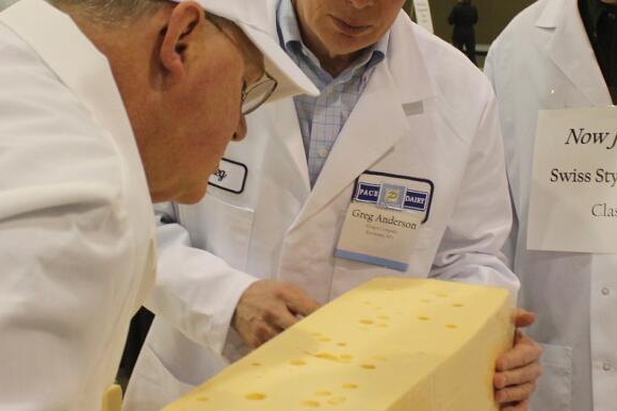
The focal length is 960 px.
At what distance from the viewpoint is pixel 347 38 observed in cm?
150

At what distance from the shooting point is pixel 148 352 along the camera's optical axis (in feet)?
5.57

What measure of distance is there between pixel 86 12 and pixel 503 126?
120 cm

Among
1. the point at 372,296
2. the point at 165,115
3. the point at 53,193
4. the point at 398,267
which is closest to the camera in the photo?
the point at 53,193

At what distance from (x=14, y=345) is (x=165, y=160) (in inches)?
11.5

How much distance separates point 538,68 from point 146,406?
95 cm

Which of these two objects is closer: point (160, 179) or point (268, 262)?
point (160, 179)

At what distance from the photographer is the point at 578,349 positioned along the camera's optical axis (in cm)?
177

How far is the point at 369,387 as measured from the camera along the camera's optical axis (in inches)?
36.0

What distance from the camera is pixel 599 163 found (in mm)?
1718

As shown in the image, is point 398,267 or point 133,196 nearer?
point 133,196

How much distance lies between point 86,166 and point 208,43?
0.23 m

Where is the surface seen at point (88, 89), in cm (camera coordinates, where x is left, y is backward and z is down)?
(17, -73, -9)

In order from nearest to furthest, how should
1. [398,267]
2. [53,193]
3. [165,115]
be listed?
[53,193], [165,115], [398,267]

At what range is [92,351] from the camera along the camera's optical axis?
664mm

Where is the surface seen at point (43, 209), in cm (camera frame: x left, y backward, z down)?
(16, -59, 0)

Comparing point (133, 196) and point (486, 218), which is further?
point (486, 218)

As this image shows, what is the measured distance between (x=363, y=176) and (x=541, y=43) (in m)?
0.53

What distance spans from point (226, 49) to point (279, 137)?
0.68 m

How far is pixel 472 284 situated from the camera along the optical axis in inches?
52.8

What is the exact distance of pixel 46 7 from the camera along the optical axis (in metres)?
0.78

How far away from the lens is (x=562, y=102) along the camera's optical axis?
1776 mm

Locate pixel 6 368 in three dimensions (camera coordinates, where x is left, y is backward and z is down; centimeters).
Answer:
(18, -58, 10)
